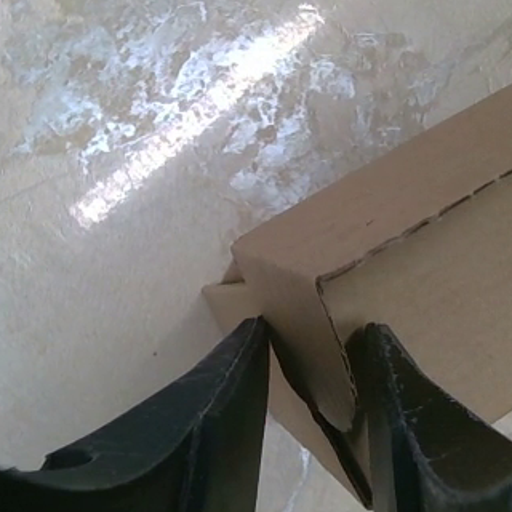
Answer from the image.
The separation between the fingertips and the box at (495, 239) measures 5cm.
